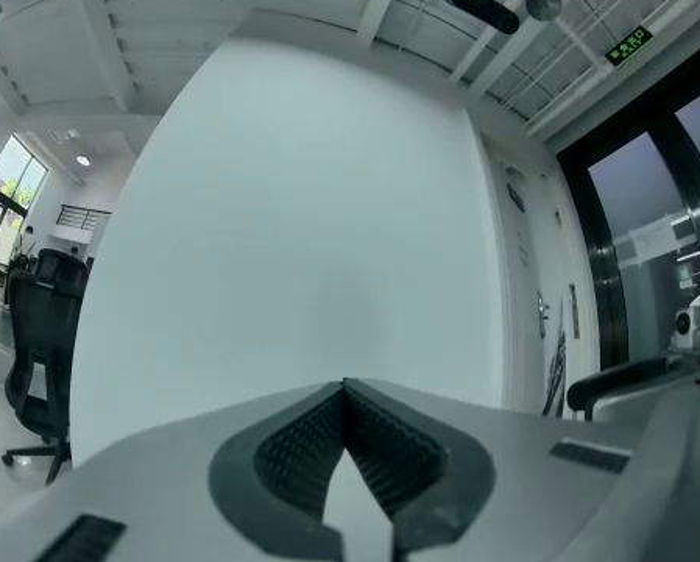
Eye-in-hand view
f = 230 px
Less than 40 inches between the lens and the spot at pixel (293, 333)? Reply YES or NO. YES.
What distance separates the spot at pixel (465, 347) from the camera? 31.6 inches.
Does the spot at pixel (403, 131) appear closer to the camera than the spot at pixel (323, 191) in this picture? Reply YES or NO. NO.
Report the depth value at the spot at pixel (417, 136). 39.1 inches.
Let me know the depth of the spot at pixel (456, 91). 50.4 inches.
How much distance separates the camera from the spot at pixel (343, 131)? 33.8 inches.
What's the distance between the spot at pixel (465, 347) and the spot at pixel (403, 131)? 38.3 inches.
